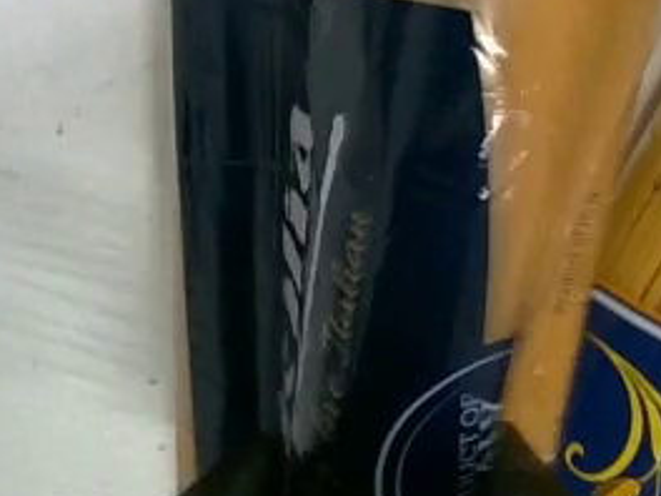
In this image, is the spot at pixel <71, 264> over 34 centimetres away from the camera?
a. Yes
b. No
b.
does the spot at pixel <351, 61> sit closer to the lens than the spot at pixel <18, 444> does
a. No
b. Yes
b.
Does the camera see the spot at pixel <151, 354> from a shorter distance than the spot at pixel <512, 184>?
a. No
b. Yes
a.
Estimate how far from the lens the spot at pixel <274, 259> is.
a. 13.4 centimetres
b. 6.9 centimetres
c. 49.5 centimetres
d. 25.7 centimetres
a.
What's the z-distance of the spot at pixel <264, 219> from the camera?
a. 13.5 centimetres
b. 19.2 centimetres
a.
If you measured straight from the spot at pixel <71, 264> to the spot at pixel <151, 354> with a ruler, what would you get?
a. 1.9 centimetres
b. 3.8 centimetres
a.
